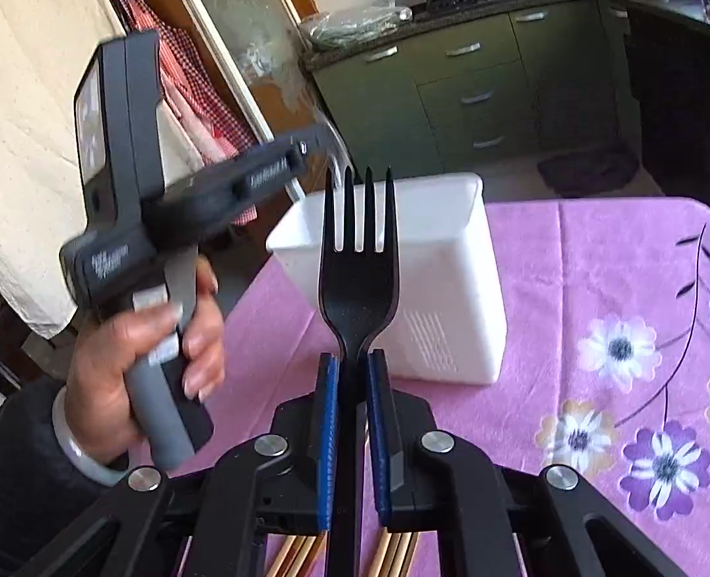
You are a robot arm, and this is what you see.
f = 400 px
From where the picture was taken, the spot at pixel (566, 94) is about 142 cm away.
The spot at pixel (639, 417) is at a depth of 23 cm.
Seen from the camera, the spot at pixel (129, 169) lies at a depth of 14 cm.
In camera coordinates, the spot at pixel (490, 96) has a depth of 151 cm.
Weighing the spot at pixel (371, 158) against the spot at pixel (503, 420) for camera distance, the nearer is the spot at pixel (503, 420).
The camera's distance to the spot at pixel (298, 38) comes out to 158 cm.
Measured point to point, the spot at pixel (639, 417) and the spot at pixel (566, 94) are 167 cm apart.
